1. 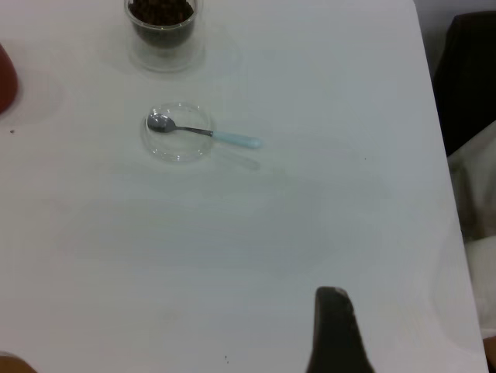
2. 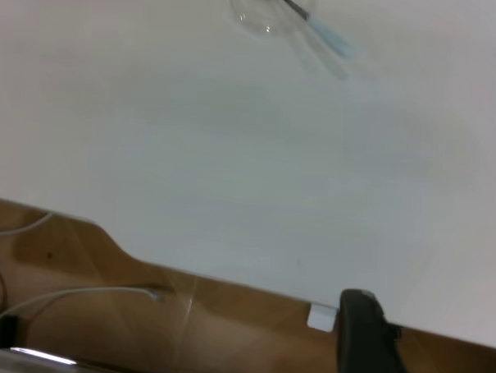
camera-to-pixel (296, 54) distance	497 mm.
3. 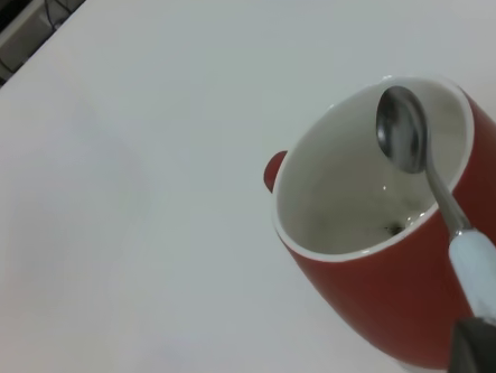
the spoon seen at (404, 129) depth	195 mm.
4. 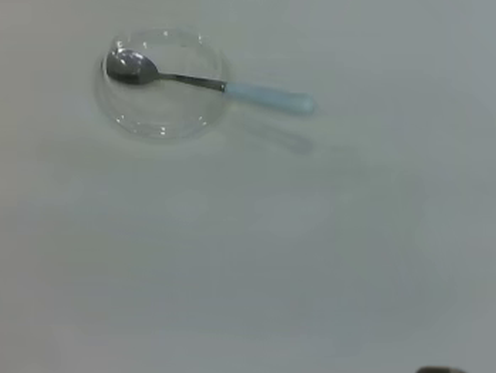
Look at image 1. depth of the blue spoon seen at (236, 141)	561 mm.
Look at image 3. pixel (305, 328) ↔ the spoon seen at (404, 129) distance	154 mm.
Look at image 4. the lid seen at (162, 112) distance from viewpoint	554 mm.
